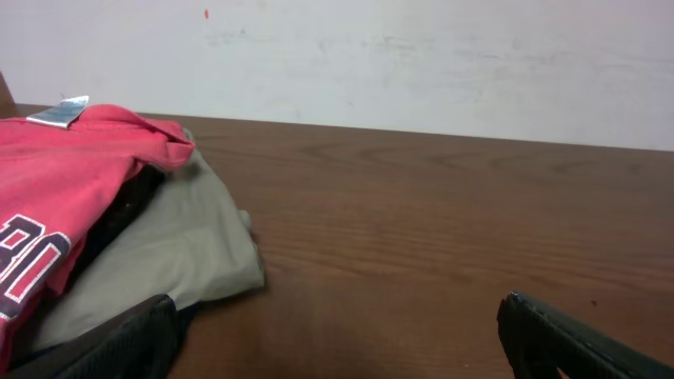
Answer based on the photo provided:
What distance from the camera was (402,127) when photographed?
0.609 metres

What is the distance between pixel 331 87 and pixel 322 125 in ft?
0.222

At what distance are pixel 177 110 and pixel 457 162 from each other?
483 mm

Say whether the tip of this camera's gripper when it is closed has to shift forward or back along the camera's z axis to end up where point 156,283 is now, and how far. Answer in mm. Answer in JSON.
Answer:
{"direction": "forward", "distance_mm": 123}

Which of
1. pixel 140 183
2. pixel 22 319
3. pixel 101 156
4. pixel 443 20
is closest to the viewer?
pixel 22 319

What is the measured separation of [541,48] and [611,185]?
0.236 metres

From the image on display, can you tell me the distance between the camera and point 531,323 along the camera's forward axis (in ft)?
0.265

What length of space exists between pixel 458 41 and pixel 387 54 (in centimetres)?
11.3

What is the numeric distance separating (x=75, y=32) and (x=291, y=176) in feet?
1.415

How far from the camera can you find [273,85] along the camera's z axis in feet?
1.881

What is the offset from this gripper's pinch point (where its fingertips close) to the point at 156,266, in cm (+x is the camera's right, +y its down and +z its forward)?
(-11.9, 1.6, 12.6)

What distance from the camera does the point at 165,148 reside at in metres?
0.264

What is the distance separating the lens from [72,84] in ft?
1.901

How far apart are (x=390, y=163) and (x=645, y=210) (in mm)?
345

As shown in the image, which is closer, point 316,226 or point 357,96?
point 316,226

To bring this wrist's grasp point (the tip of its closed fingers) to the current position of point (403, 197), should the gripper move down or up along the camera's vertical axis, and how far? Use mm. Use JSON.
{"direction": "up", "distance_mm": 25}

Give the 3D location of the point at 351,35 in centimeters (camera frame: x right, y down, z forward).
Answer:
(1.8, -24.1, 53.1)

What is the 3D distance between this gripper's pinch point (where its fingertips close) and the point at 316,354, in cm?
17.9

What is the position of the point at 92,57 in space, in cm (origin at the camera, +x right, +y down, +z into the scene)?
(-40.7, -21.8, 55.5)

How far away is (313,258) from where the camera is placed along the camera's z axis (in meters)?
0.333

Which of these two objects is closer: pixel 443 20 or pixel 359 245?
pixel 359 245

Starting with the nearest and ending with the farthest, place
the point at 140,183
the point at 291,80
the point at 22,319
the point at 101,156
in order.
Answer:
the point at 22,319, the point at 101,156, the point at 140,183, the point at 291,80

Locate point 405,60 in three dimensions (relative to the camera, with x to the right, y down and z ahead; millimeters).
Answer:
(106, -209, 550)

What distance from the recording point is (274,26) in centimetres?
52.6

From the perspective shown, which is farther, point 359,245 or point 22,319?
point 359,245

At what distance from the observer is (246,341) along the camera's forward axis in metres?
0.254

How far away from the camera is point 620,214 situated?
0.442 metres
